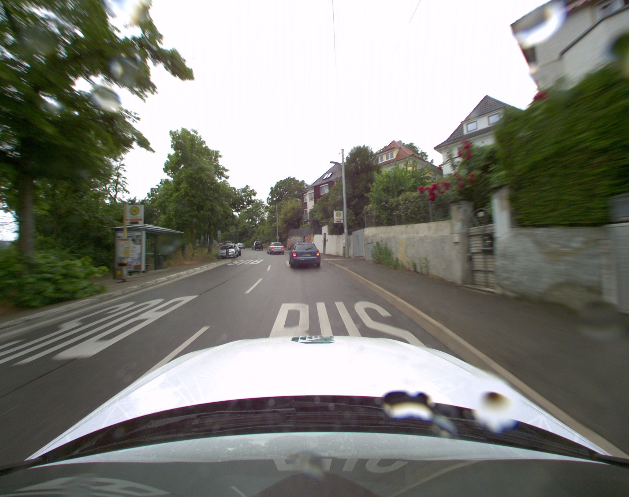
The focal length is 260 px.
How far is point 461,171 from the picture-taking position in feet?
23.7

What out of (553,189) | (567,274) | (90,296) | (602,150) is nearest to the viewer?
(602,150)

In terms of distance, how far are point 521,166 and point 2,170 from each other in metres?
11.8

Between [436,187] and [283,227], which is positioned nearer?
[436,187]

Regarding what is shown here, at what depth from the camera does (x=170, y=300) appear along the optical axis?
707cm

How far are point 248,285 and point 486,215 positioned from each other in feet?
24.4

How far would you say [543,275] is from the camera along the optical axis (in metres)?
5.00

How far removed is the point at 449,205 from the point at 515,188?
2232mm

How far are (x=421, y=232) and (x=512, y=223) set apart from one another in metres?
4.04

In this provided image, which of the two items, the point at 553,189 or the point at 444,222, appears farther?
the point at 444,222

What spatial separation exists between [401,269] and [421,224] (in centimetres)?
217

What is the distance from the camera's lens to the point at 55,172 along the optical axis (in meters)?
7.41

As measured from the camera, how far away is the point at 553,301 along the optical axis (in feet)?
15.6

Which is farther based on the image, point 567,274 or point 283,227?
point 283,227

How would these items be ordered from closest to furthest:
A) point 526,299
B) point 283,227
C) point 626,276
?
point 626,276
point 526,299
point 283,227

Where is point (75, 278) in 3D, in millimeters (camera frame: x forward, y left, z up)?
(7658, 7139, -886)

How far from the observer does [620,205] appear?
3809 millimetres

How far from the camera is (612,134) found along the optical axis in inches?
153

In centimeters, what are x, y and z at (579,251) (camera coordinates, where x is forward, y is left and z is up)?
(438, -435, -5)

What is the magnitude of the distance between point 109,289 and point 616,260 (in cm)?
1258

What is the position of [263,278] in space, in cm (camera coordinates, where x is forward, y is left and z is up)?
(1068, 212, -119)

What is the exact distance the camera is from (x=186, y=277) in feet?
43.4

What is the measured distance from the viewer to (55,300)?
7280 mm
